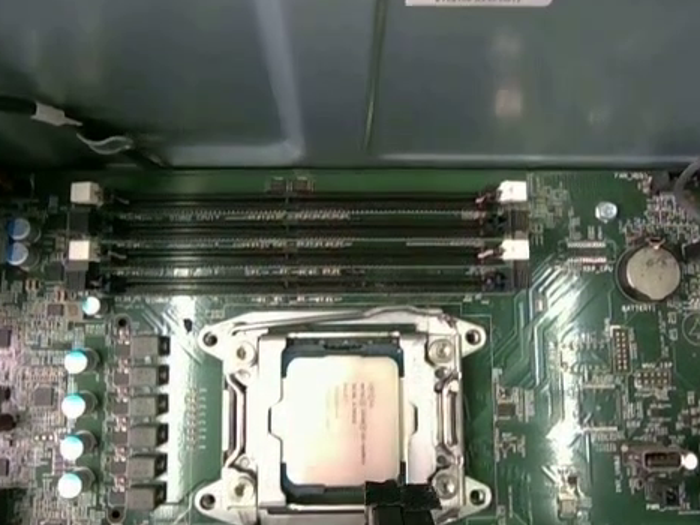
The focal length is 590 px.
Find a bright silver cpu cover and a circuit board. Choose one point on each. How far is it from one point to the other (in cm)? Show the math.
Bright silver cpu cover: at (342, 398), depth ≈ 20.3 cm
Circuit board: at (601, 434), depth ≈ 21.2 cm
Difference in the image plane ≈ 9.4 cm
Depth difference = 21.2 − 20.3 = 0.9 cm
Distance = √(difference in the image plane² + depth difference²) = √(9.4² + 0.9²) = 9.4 cm
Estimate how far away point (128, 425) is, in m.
0.206
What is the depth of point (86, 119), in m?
0.188
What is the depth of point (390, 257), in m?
0.215
